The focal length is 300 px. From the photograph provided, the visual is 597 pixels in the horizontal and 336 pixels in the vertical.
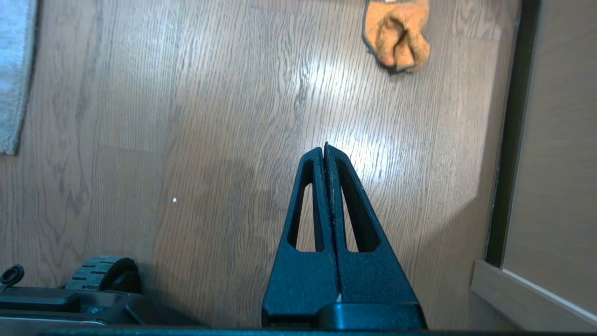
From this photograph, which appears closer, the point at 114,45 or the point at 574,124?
the point at 574,124

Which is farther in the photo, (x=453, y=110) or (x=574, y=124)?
(x=453, y=110)

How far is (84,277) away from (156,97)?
12.99 inches

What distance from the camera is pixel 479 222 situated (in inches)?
22.51

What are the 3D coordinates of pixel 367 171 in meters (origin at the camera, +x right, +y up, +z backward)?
(0.133, -0.007, -0.574)

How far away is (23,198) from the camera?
575mm

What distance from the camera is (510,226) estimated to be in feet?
1.680

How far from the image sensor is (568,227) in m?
0.408

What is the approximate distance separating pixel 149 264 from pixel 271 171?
0.974ft

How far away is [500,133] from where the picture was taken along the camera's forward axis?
57.3 centimetres

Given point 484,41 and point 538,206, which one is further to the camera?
point 484,41

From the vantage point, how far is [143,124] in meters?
0.573

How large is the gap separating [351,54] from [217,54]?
10.10 inches

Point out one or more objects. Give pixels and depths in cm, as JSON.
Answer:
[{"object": "cloth", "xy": [396, 37], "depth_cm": 52.8}]

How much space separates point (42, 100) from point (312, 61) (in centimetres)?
52.4

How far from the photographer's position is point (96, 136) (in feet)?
1.882

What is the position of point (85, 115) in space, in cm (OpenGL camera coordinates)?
(-40.8, 9.8, -57.4)

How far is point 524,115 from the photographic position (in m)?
0.525
